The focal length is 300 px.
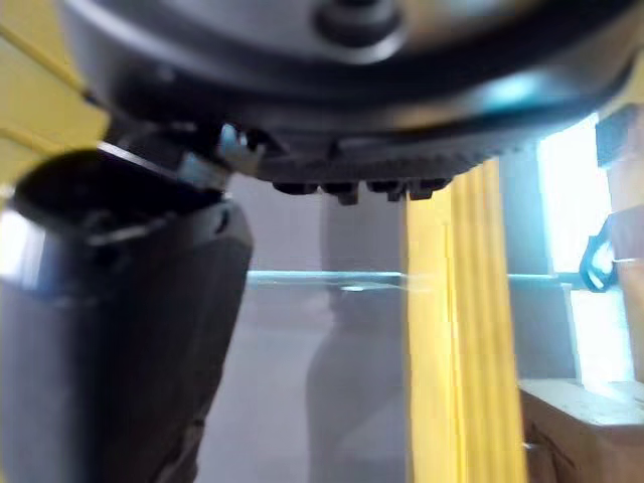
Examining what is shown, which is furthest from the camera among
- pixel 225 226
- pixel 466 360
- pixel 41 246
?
pixel 466 360

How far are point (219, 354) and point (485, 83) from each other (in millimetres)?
73

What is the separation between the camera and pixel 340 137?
5.5cm

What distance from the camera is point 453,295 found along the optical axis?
0.811 ft

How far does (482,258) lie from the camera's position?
0.813ft

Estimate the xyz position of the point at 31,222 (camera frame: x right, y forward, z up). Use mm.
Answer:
(-37, 38, 3)

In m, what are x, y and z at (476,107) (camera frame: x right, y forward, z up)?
(0.023, 0.047, 0.022)

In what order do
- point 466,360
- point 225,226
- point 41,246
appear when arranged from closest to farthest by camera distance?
point 41,246
point 225,226
point 466,360

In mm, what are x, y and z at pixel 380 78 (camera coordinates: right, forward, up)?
(8, 44, 25)

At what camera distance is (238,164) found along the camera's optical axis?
6.6cm

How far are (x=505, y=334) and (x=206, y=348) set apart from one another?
25.2 centimetres

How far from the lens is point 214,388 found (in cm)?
7.4

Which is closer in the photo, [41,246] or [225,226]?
[41,246]

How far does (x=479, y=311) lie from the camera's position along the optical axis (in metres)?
0.245

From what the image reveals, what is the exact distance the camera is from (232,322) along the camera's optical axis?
0.074 metres

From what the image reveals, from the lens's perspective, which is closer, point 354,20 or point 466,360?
point 354,20

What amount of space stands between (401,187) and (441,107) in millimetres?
50

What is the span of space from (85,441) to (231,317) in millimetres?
34

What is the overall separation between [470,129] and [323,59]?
27 millimetres

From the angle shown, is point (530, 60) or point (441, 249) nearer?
point (530, 60)

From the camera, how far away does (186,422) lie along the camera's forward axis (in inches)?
2.55

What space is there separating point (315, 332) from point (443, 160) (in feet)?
2.816

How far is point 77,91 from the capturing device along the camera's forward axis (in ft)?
1.082
